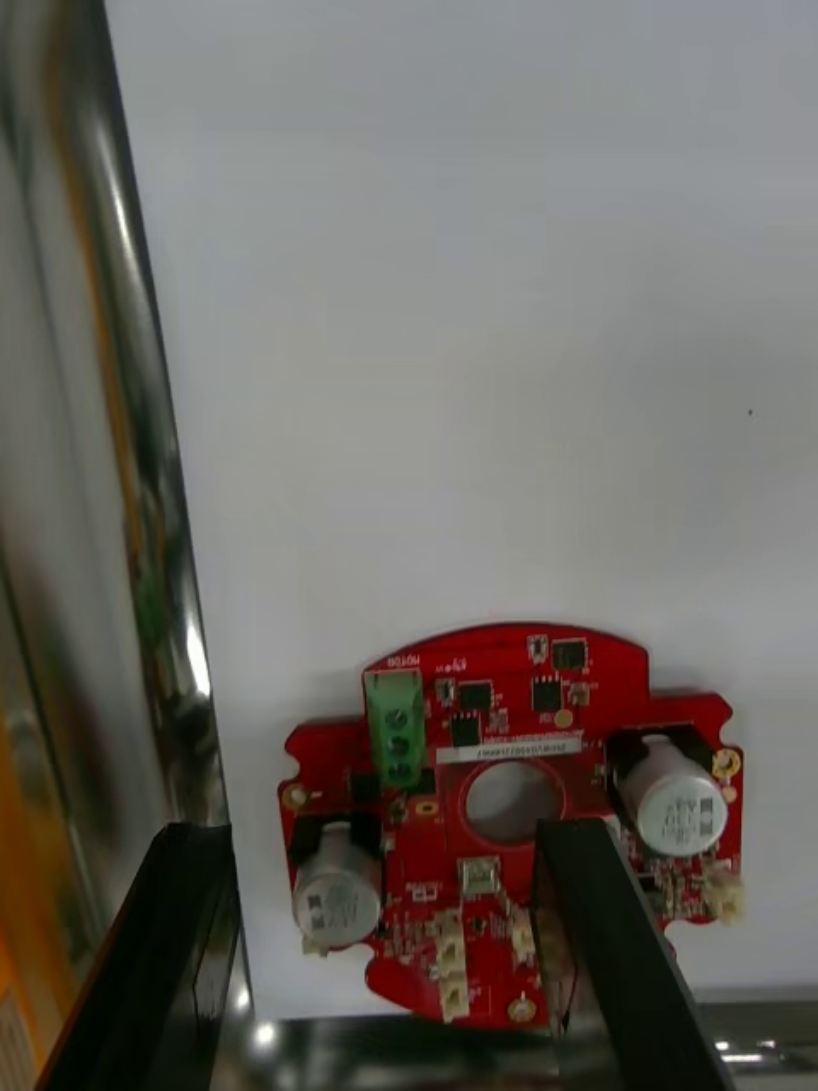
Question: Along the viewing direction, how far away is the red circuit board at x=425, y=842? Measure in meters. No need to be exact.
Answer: around 0.13 meters

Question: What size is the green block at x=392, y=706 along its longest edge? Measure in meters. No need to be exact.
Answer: around 0.02 meters

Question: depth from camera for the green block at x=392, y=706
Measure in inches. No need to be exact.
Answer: around 5 inches

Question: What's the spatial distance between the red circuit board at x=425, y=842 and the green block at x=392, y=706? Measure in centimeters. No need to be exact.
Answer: around 4 centimeters

